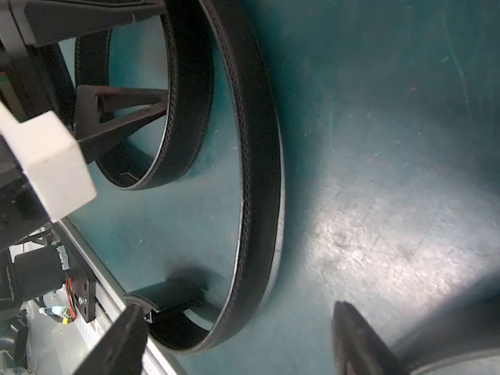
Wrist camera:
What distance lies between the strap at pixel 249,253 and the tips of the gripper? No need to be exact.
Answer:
9 centimetres
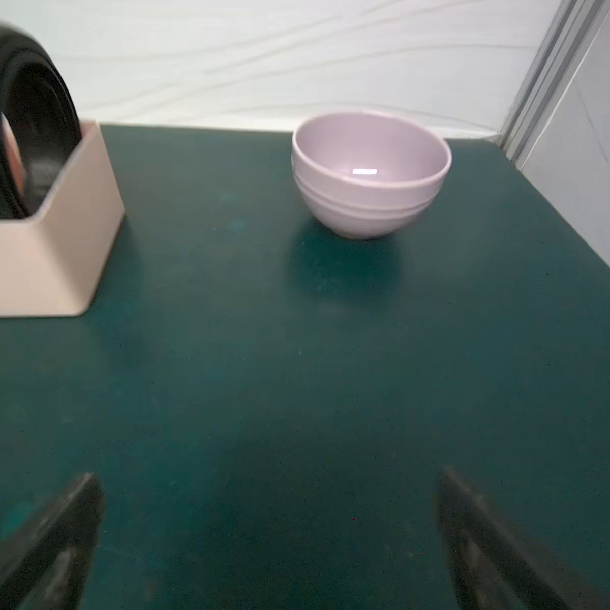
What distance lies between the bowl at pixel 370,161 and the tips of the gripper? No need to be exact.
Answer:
30 centimetres
